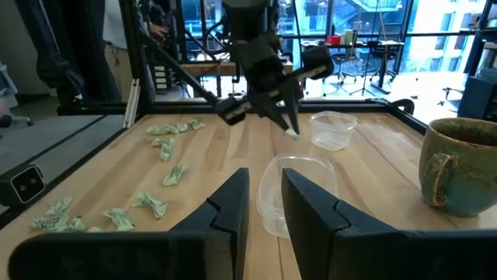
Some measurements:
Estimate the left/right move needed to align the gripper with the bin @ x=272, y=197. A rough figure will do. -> right 3 centimetres
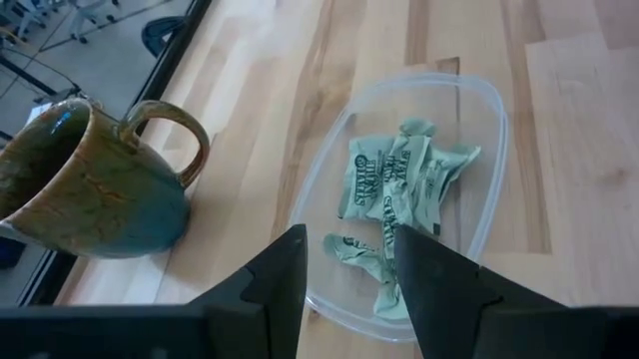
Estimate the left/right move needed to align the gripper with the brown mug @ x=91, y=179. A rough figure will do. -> left 15 centimetres
